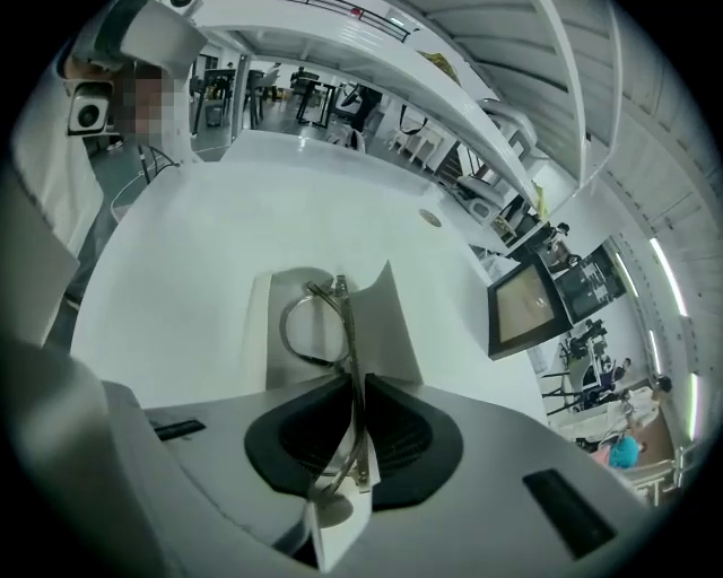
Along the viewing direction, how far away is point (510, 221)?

around 2177 millimetres

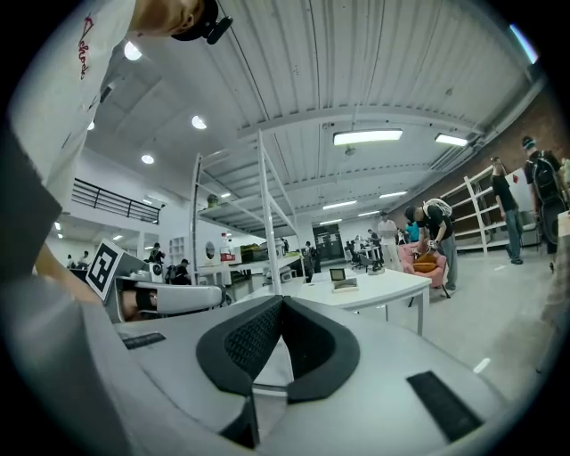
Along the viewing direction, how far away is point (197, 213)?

around 897 millimetres

